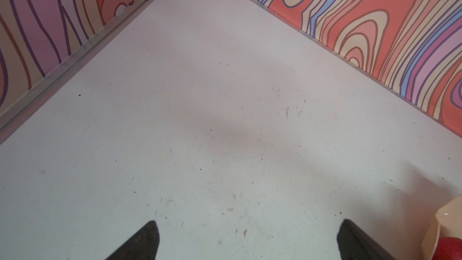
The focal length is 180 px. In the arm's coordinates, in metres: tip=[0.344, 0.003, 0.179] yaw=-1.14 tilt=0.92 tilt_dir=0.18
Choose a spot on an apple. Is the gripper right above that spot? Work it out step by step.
Apple: pixel (456, 259)
Spot straight below the gripper: (205, 222)
Gap right in the picture ≈ 0.383 m
Gap up in the picture ≈ -0.054 m
Picture right, in the arm's axes = (cos(yaw), sin(yaw)) = (cos(-1.14), sin(-1.14)) = (0.418, -0.909)
Picture up, in the arm's axes = (-sin(yaw), cos(yaw)) = (0.909, 0.418)
Move = gap right × picture right + gap up × picture up = 0.383 × (0.418, -0.909) + (-0.054) × (0.909, 0.418) = (0.111, -0.371) m
Target = tip + move = (0.344, 0.003) + (0.111, -0.371) = (0.455, -0.368) m
Length of the move = √(0.111² + (-0.371)²) = 0.387 m
Lined up (within 0.02 m)? 0.387 ≥ 0.02, so no
